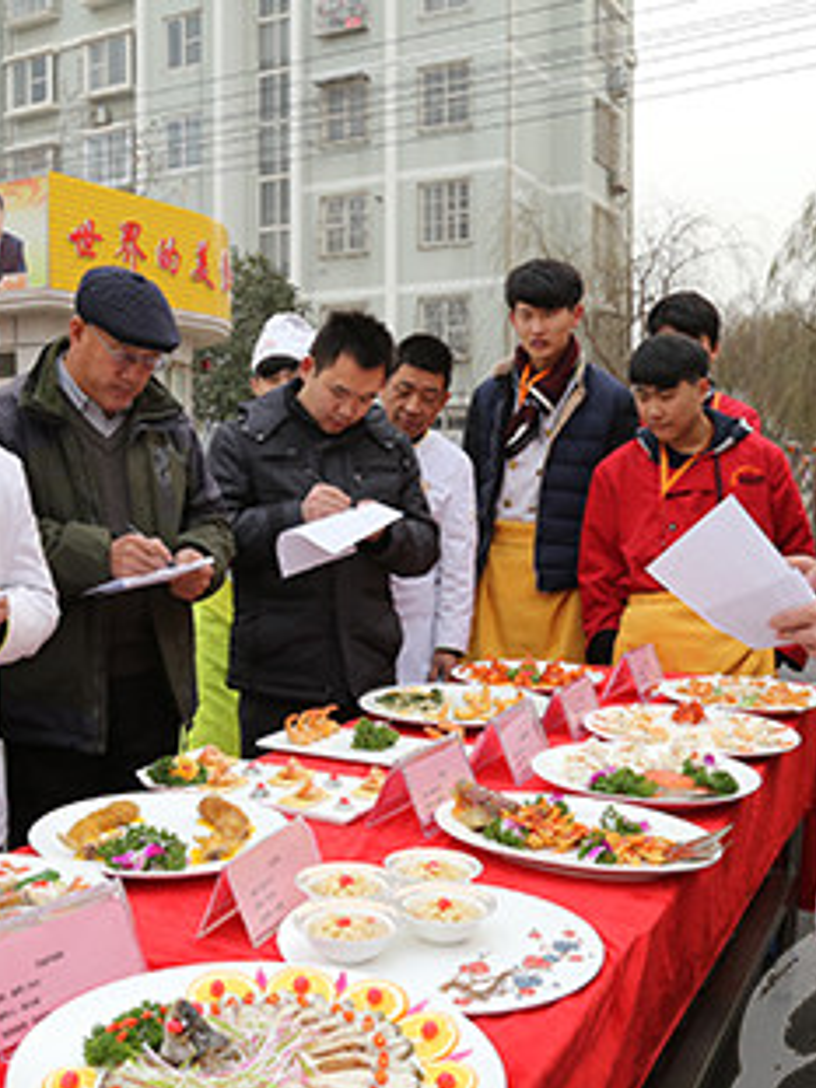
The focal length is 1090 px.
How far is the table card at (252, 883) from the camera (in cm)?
148.0
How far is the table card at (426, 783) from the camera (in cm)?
195.4
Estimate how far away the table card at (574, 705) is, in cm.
265.2
